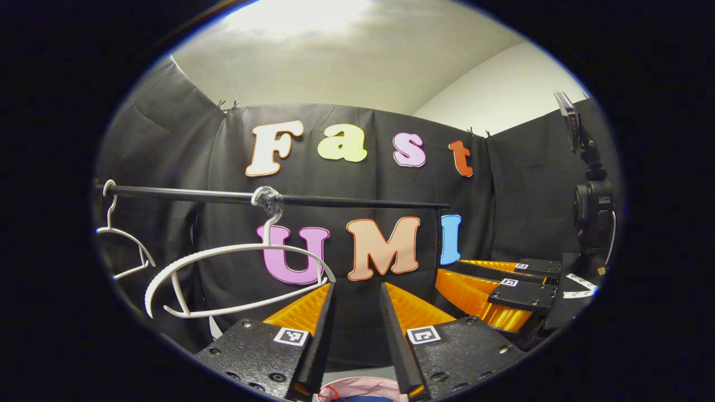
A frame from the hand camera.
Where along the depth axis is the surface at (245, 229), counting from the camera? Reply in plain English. Depth: 0.619 metres.
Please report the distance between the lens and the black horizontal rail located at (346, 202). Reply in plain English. That's 0.263 metres.
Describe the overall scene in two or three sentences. Black gripper fingers with orange parts reach toward a dark rod with white hangers on it. Behind them is a black curtain with large colourful letters, and a light ceiling is visible above. A second gripper with similar orange fingers is on the right.
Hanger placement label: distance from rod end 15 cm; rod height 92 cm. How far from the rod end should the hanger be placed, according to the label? The hanger should be placed 15 cm from the rod end.
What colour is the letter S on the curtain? Pinkish purple
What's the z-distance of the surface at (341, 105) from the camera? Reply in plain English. 0.845 metres from the camera.
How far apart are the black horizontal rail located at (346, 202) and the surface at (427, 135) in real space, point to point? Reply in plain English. Straight line: 0.797 metres.
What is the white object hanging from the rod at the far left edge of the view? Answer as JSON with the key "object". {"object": "clothes hanger"}
